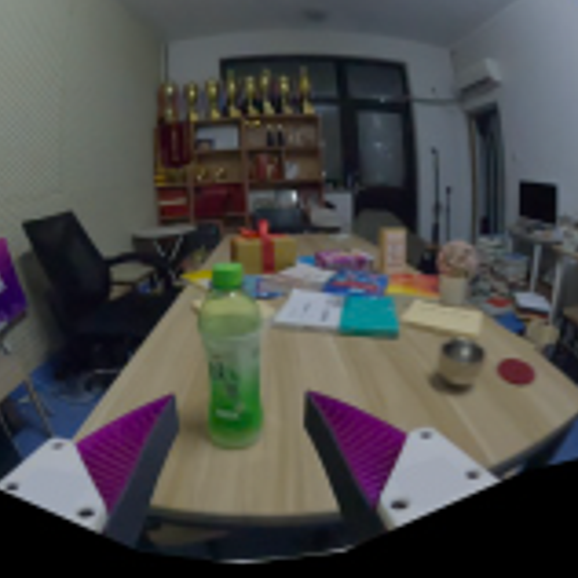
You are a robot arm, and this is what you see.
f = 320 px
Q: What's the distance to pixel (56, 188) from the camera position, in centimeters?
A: 145.1 cm.
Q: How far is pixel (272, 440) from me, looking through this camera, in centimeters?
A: 34.8 cm.
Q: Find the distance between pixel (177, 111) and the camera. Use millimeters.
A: 2857 mm.
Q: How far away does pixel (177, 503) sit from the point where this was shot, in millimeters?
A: 243 mm.
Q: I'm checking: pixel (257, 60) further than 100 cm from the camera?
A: Yes.
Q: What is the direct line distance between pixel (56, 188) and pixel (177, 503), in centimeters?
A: 191.7 cm.
